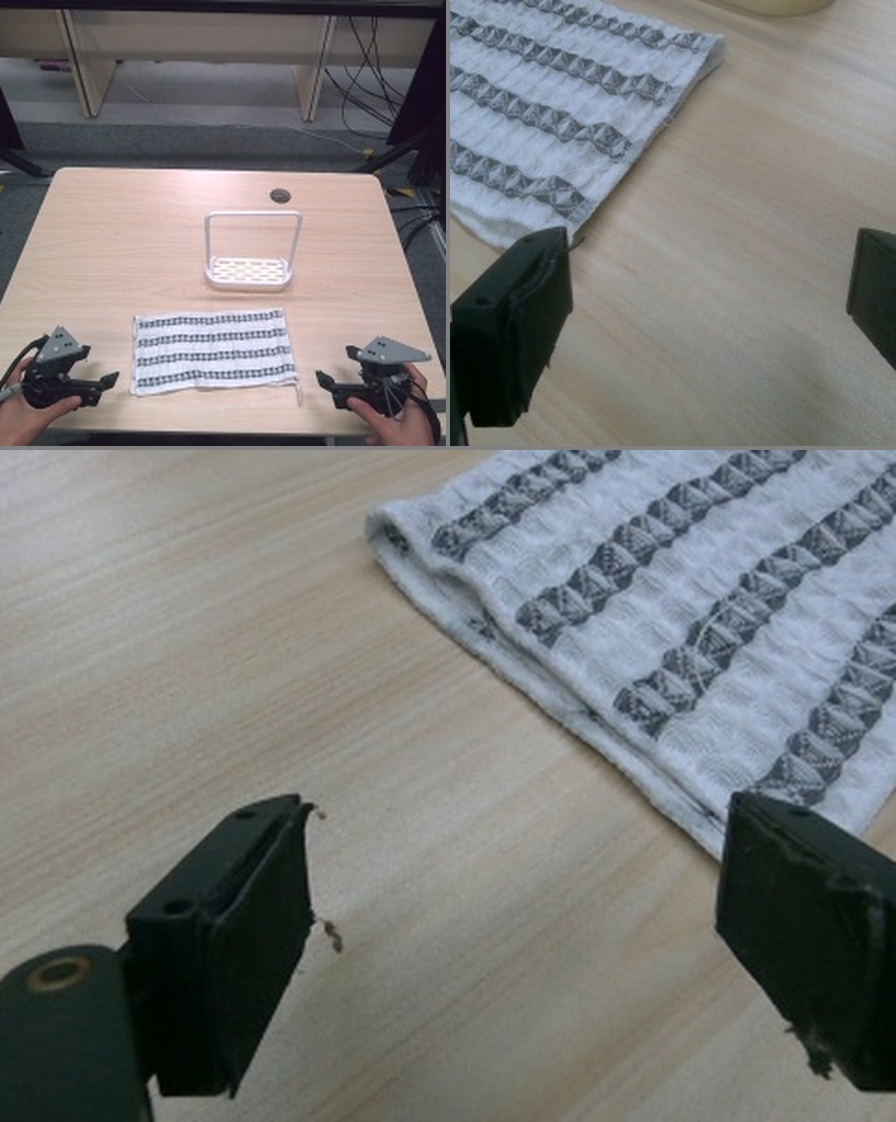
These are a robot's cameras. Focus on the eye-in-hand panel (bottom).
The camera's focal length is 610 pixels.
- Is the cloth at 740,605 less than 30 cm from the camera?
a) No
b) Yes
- b
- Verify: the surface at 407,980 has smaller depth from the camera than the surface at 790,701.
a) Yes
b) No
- a
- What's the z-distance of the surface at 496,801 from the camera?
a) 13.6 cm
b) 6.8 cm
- a
